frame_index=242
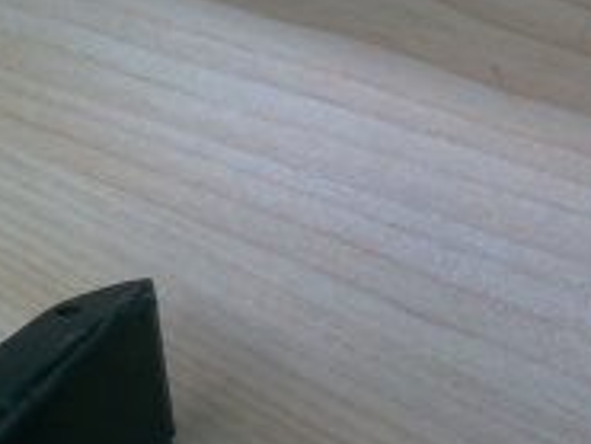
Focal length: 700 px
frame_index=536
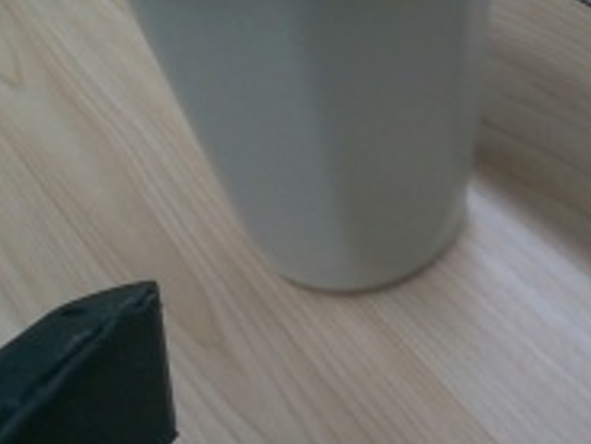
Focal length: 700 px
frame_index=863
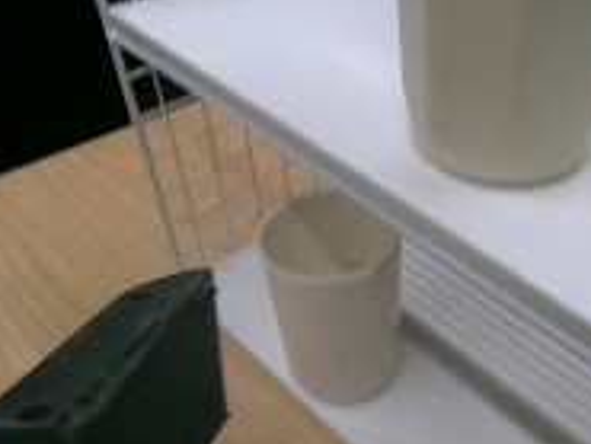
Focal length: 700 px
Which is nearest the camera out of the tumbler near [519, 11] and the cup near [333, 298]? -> The tumbler
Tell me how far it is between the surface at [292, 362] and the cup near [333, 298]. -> 2.9 inches
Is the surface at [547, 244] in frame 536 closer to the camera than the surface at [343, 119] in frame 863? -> Yes
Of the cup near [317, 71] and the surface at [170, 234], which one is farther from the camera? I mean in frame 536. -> The surface at [170, 234]
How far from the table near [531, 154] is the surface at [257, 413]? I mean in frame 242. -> 2.4 inches
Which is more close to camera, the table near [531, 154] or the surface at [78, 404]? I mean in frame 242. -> The surface at [78, 404]
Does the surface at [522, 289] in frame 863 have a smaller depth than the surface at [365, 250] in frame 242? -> No
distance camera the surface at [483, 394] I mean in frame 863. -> 15.0 inches
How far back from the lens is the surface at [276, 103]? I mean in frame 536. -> 5.5 inches
